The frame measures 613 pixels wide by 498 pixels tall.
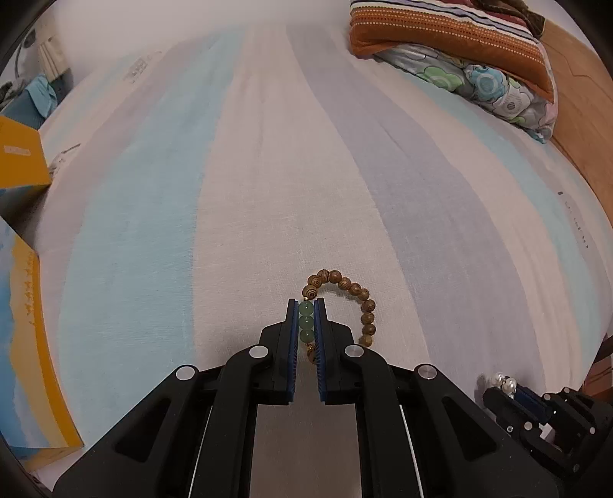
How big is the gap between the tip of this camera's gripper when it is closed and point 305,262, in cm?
4.1

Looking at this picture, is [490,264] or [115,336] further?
[490,264]

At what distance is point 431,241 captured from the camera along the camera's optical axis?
0.588 ft

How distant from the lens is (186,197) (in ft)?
0.615

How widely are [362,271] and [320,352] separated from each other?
0.297ft

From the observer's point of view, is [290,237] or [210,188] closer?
[290,237]

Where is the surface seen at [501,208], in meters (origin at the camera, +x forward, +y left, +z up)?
(0.215, -0.247, 0.055)

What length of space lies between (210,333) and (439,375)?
0.127 metres

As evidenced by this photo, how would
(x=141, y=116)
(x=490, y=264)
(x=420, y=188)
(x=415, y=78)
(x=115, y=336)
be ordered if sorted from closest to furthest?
1. (x=115, y=336)
2. (x=490, y=264)
3. (x=420, y=188)
4. (x=141, y=116)
5. (x=415, y=78)

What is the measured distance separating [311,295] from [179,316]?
0.089 metres

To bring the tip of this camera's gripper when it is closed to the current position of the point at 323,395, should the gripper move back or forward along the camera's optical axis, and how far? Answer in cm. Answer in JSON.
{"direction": "back", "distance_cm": 6.7}

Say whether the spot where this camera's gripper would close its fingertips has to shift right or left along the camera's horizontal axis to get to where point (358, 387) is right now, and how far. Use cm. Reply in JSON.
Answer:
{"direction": "right", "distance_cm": 1.7}

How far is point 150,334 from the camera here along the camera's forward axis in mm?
127

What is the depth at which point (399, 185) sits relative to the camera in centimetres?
20.9

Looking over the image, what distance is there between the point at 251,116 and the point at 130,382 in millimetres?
318

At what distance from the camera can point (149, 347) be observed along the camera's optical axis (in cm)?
12.3

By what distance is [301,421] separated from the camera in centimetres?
11.2

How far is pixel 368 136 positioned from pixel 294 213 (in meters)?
0.156

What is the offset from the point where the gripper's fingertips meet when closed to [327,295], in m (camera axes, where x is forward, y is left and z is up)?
(0.020, -0.015, 0.007)

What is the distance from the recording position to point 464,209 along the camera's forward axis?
0.203 m

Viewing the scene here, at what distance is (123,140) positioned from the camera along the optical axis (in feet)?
0.824

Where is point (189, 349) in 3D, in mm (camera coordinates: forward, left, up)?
(127, 72, -61)

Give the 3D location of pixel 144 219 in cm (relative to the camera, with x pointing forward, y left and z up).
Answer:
(17.3, 14.2, 2.9)

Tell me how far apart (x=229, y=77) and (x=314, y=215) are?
413 mm

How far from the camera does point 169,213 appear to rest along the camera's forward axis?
17.7 centimetres

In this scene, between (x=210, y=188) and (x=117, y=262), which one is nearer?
(x=117, y=262)

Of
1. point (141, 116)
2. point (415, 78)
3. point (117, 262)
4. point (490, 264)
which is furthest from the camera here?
point (415, 78)
